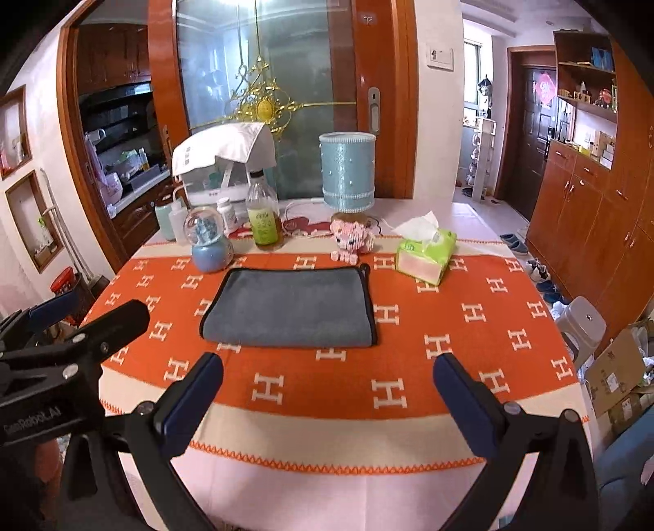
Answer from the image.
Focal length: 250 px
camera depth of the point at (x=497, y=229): 80.3 inches
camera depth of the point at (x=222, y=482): 8.8 inches
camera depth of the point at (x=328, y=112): 26.6 inches
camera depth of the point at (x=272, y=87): 24.1 inches
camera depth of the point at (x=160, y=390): 12.6 inches
